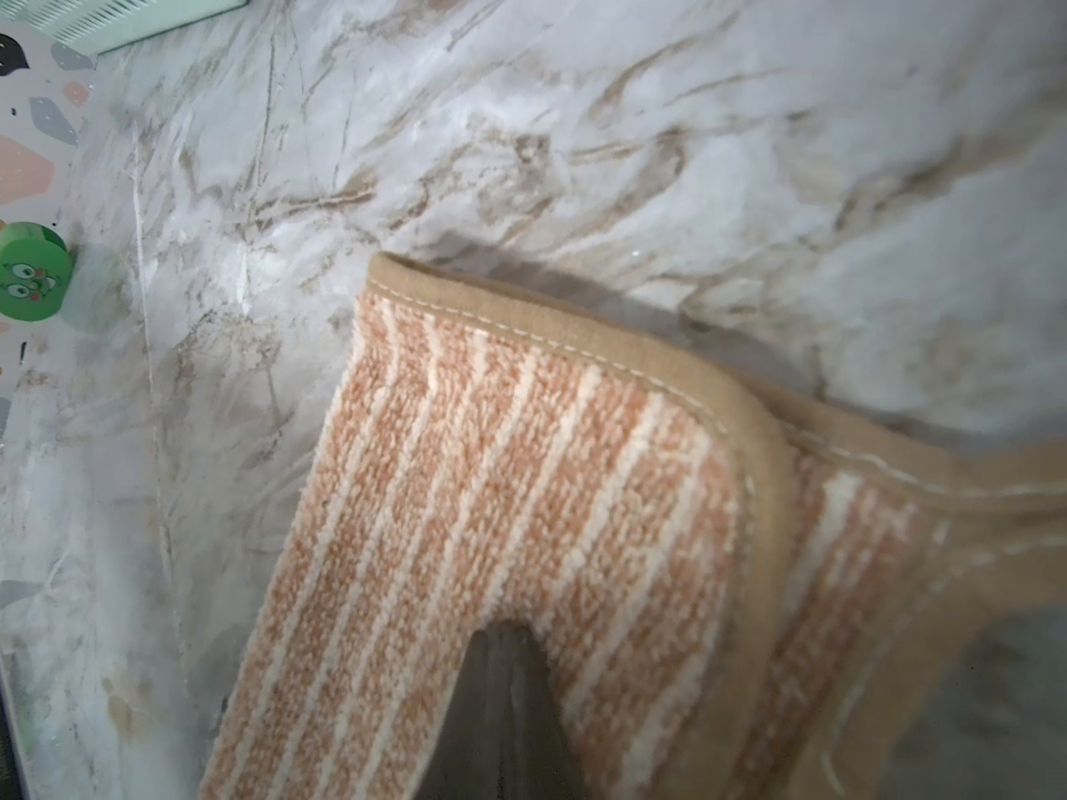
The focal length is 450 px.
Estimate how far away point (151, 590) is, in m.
0.20
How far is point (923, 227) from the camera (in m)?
0.07
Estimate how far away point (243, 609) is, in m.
0.16
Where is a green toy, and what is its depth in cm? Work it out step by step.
Position in the image: (26, 265)
Endpoints: (8, 316), (41, 225)
Apparent span = √((41 − 8)² + (316 − 225)²) = 97 px
Physical span ≈ 6.7 cm
Distance from the camera = focal length × physical span / apparent span = 450 × 6.7 / 97 = 31.1 cm
